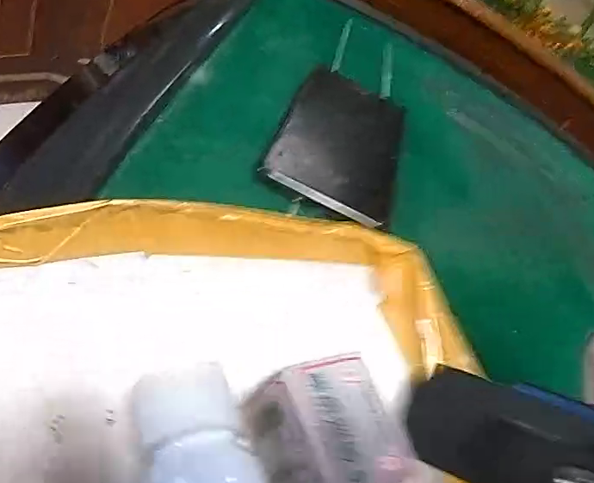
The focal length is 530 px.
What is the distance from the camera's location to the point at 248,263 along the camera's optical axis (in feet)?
0.584

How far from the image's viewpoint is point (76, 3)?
3.930 ft

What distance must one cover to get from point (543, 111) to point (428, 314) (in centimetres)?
124.1

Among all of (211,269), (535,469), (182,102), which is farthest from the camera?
(182,102)

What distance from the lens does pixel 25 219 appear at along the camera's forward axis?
13.4 centimetres

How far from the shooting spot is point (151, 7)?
3.942ft

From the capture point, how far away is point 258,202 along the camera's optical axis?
0.255 metres

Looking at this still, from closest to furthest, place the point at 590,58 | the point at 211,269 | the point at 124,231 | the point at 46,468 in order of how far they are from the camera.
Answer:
the point at 46,468 < the point at 124,231 < the point at 211,269 < the point at 590,58

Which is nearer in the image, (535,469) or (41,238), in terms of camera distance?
(535,469)

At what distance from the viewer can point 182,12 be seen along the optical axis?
372mm

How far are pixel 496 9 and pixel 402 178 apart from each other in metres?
1.042

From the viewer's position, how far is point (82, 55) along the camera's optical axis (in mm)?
1304

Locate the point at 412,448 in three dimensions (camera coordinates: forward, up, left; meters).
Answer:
(0.093, -0.038, -0.023)

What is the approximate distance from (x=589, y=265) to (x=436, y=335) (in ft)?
0.949

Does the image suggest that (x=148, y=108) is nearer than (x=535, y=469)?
No

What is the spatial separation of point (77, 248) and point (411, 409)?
10.5 centimetres

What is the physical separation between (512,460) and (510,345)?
21.6 cm

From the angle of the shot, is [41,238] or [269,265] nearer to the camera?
[41,238]

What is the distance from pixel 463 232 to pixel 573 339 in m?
0.103

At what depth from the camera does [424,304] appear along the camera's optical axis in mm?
196

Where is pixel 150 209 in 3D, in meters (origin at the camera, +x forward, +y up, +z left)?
(0.149, 0.010, 0.042)

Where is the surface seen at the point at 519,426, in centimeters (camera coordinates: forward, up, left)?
(7.6, -2.8, -3.7)

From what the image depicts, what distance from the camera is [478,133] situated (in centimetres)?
45.8
